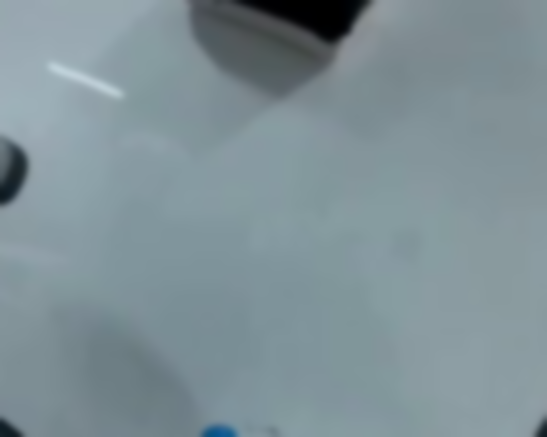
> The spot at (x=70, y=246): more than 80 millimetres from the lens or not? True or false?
true
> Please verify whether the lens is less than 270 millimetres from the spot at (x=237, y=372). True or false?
true
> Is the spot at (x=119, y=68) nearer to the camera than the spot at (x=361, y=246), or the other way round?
the spot at (x=361, y=246)
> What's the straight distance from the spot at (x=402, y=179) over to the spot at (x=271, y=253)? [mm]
81 millimetres
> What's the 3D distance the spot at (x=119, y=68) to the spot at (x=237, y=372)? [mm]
221 millimetres
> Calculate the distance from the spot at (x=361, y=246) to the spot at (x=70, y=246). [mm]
192 millimetres
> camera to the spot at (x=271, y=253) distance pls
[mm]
160 millimetres
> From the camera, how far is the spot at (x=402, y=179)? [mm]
157 millimetres
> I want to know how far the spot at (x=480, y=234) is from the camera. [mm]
149 millimetres
